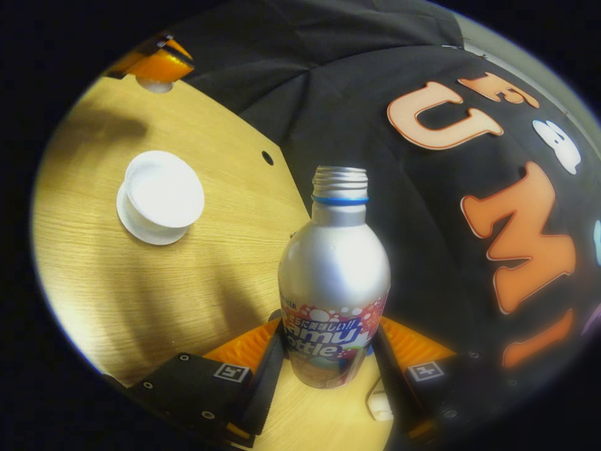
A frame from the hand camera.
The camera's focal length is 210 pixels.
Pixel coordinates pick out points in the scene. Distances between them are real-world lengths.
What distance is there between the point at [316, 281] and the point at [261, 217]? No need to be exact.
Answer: In the real scene, the point at [316, 281] and the point at [261, 217] are separated by 32 cm, point to point.
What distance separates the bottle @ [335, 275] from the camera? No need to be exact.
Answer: Measured from the camera, the bottle @ [335, 275] is 8 cm away.
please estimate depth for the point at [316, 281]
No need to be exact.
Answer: Relative to the camera, the point at [316, 281] sits at a depth of 9 cm.
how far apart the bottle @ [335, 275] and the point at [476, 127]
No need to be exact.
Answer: A straight line from the bottle @ [335, 275] to the point at [476, 127] would be 58 cm long.
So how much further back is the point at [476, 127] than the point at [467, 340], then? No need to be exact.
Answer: The depth of the point at [476, 127] exceeds that of the point at [467, 340] by 4 cm.
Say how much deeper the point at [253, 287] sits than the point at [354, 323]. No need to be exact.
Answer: From the camera, the point at [253, 287] is more distant than the point at [354, 323] by 19 cm.
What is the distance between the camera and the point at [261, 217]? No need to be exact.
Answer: Judging by eye, the point at [261, 217] is 39 cm from the camera.
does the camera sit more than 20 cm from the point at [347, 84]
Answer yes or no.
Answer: yes
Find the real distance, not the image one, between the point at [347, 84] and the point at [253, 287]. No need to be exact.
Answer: In the real scene, the point at [347, 84] and the point at [253, 287] are separated by 64 cm, point to point.
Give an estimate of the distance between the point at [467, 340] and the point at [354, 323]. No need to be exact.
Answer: distance from the point at [467, 340] to the point at [354, 323] is roughly 47 cm
